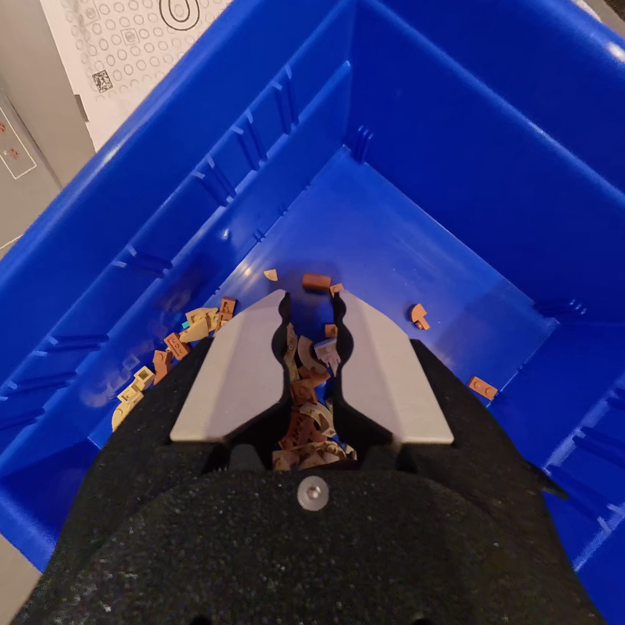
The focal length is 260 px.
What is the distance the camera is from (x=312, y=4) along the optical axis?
0.302 feet

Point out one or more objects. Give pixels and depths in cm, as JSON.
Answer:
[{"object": "blue bin", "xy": [439, 169], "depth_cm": 13.9}]

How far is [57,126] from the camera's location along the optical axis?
182 mm

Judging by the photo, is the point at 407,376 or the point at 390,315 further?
the point at 390,315

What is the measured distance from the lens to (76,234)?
0.084 m

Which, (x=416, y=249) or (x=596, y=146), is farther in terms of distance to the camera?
(x=416, y=249)

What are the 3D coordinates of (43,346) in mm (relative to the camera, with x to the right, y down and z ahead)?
(-105, 13, 102)

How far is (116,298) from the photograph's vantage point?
0.380ft

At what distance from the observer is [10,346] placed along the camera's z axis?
0.092 m

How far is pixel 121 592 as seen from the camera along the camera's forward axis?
0.126 ft

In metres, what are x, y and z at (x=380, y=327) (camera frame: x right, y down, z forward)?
(0.026, 0.006, 0.100)

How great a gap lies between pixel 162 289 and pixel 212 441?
98 mm

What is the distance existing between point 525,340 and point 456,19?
16.6cm

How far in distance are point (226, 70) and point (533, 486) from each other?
5.51 inches

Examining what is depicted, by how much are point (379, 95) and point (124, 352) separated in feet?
0.624

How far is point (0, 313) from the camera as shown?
83 mm

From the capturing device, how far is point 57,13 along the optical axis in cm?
17.0

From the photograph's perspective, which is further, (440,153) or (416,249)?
(416,249)
